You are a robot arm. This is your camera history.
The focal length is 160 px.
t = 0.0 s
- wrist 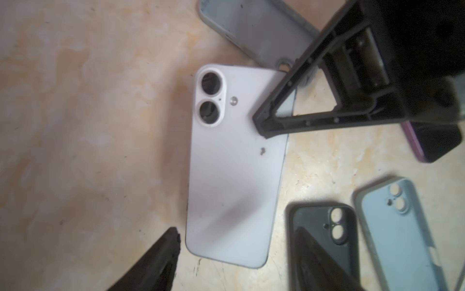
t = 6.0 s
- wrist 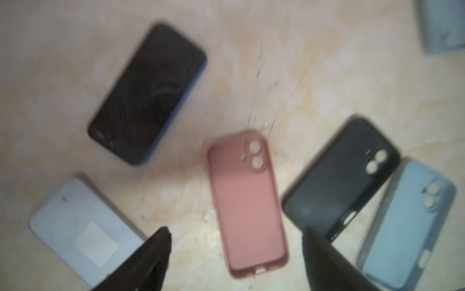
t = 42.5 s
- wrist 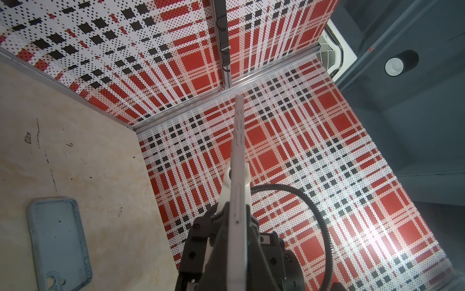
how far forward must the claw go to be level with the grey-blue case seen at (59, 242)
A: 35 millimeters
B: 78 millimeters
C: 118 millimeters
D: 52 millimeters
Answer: C
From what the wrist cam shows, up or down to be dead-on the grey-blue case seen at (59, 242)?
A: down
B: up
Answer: A
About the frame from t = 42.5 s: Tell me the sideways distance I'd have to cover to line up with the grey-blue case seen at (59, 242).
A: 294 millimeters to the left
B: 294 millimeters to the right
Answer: A
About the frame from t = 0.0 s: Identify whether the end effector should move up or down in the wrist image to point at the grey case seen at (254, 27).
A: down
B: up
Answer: B
